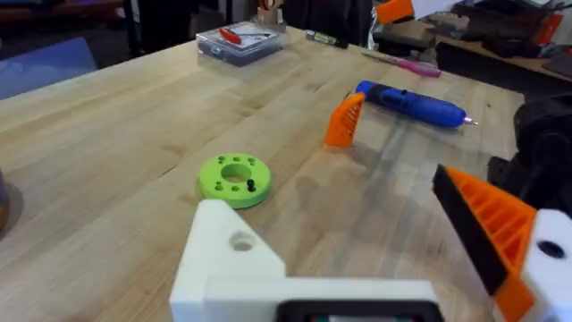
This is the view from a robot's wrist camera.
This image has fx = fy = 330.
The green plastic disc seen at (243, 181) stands 0.027m high.
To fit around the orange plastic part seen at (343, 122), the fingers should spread 0.041m.
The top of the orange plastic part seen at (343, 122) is 0.083m above the table.
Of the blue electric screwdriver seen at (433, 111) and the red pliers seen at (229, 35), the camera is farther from the red pliers.
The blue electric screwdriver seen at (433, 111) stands 0.043m high.
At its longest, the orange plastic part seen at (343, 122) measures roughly 0.084m.
